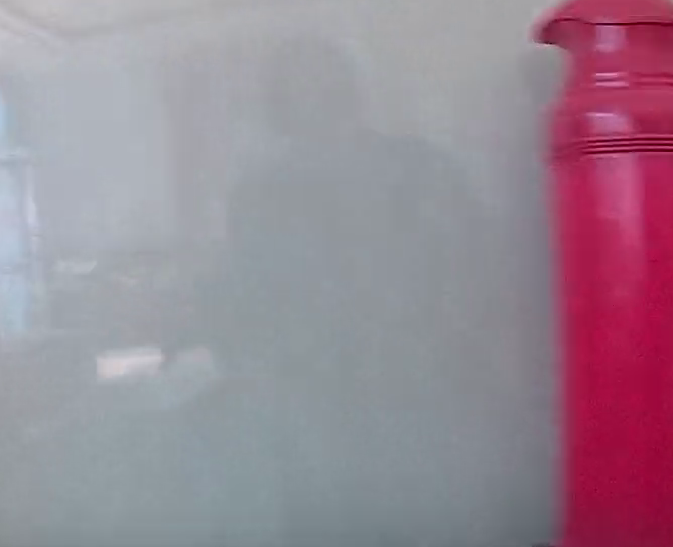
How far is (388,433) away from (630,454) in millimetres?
190

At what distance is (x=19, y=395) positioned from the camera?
0.57 meters

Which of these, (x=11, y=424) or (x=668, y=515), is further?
(x=11, y=424)

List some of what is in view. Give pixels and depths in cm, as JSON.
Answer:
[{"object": "flask", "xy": [654, 290], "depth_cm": 41.5}]

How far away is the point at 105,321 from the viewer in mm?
566

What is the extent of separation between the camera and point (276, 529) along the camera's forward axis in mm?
556

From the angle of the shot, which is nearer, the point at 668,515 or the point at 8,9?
the point at 668,515

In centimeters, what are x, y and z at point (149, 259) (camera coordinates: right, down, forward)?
(-14.1, -1.3, 56.3)

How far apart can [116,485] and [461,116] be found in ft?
1.28

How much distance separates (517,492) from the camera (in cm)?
53.9

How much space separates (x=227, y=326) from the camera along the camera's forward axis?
558mm

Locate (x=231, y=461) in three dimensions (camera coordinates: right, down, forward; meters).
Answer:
(-0.081, 0.144, 0.559)

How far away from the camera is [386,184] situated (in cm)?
54.7

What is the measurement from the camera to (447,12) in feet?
1.77

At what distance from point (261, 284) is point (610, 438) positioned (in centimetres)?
27.1

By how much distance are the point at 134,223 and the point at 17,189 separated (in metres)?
0.11

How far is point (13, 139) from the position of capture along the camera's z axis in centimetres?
56.9
